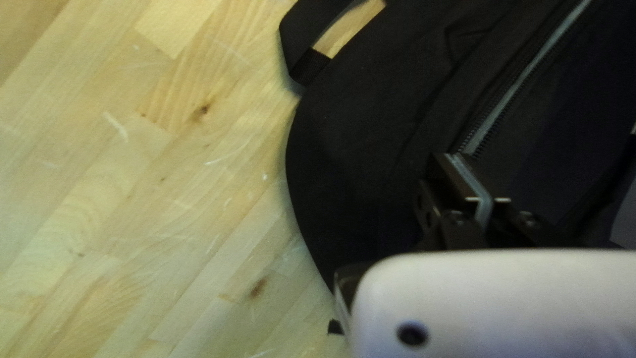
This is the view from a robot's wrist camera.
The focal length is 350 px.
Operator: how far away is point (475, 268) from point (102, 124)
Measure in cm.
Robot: roughly 21.6cm
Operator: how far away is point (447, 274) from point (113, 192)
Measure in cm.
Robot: roughly 22.0cm
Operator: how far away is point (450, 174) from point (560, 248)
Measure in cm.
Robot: roughly 5.4cm
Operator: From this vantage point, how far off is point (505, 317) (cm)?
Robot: roughly 6.9cm
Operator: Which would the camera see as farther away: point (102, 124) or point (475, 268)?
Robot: point (102, 124)
